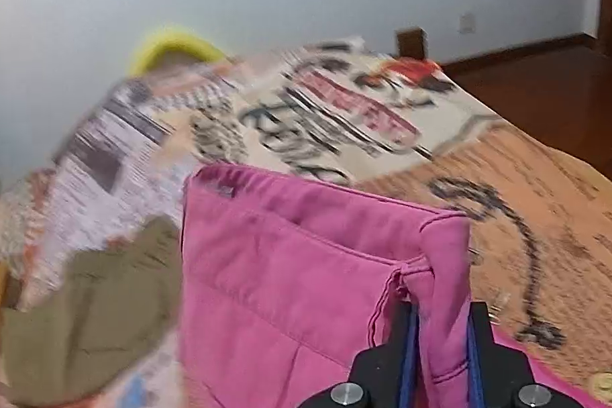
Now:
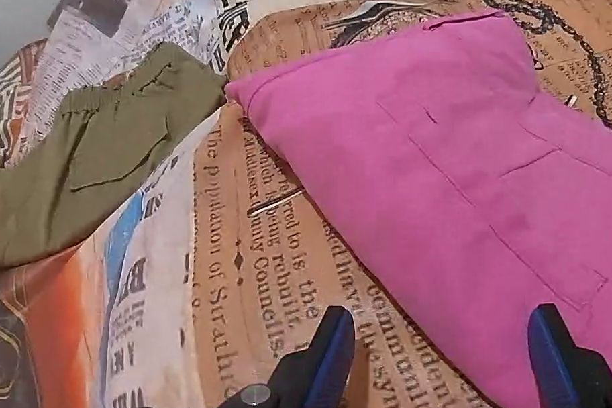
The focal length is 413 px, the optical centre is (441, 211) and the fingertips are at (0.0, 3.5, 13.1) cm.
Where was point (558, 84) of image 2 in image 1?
[494, 278]
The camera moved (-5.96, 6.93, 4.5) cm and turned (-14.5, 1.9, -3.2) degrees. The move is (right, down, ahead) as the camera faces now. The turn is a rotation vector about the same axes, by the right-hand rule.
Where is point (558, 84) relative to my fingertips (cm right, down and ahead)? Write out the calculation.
Same point in image 1: (494, 278)
Lens distortion: too large to triangulate
Depth ≈ 29.9 cm
Right of the camera ≈ 9.0 cm
Down from the camera ≈ -9.8 cm
From the fingertips = (right, down, depth) - fingertips = (9.0, -9.8, 29.9) - (0.0, 3.5, 13.1) = (9.0, -13.3, 16.8) cm
Between the fingers? no
